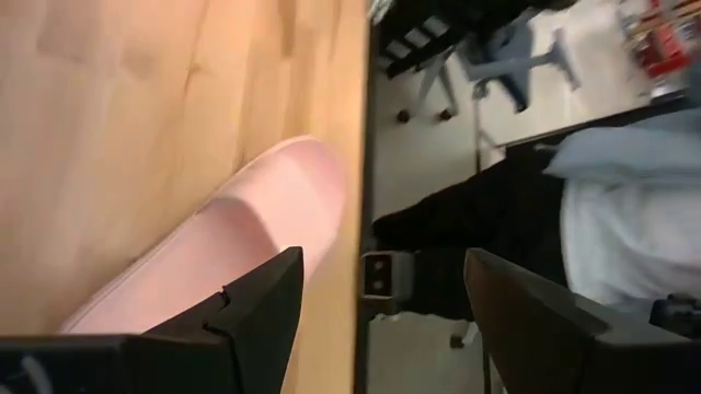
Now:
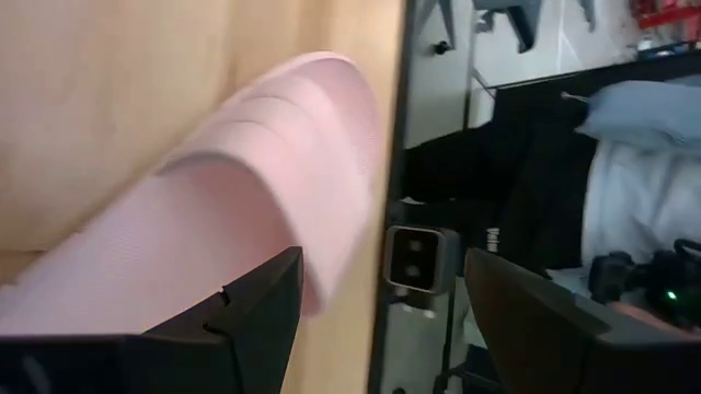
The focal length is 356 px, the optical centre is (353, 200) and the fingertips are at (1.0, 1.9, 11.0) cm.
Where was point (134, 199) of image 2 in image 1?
[184, 229]
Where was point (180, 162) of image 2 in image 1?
[210, 207]
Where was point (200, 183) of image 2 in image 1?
[222, 220]
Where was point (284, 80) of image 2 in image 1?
[273, 156]
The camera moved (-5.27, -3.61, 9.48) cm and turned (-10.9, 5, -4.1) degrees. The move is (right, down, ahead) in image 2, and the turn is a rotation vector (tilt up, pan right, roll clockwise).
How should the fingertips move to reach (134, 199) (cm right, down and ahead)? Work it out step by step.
In image 1: (184, 229)
Lens distortion: small
Without the rotation = (184, 229) rotated by (10.9, -5, 4.1) degrees = (144, 147)
Parallax in y = 147 − 199 = -52 px
Pixels from centre = 147 − 200 = -53 px
Depth = (focal length × move down − pixels from centre × move ahead) / parallax = (356 × (-3.61) − (-53) × 9.48) / (-52) = (-1285.16 − (-502.44)) / (-52) = -782.72 / (-52) = 15.1 cm
Right of the camera ≈ -9.4 cm
Down from the camera ≈ -0.1 cm
From the fingertips = (right, down, depth) − fingertips = (-9.4, -0.1, 15.1) − (1.0, 1.9, 11.0) = (-10.4, -2.0, 4.1) cm
Between the fingers? no
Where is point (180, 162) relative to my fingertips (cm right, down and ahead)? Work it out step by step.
In image 1: (210, 207)
Lens distortion: small
Without the rotation = (210, 207) rotated by (10.9, -5, 4.1) degrees = (172, 125)
Parallax in y = 125 − 162 = -37 px
Pixels from centre = 125 − 200 = -75 px
Depth = (focal length × move down − pixels from centre × move ahead) / parallax = (356 × (-3.61) − (-75) × 9.48) / (-37) = (-1285.16 − (-711)) / (-37) = -574.16 / (-37) = 15.5 cm
Right of the camera = (x − centre x) × depth / focal length = (180 − 353) × 15.5 / 356 = -7.5 cm
Down from the camera = (y − centre y) × depth / focal length = (162 − 200) × 15.5 / 356 = -1.7 cm
From the fingertips = (right, down, depth) − fingertips = (-7.5, -1.7, 15.5) − (1.0, 1.9, 11.0) = (-8.5, -3.6, 4.5) cm
Between the fingers? no
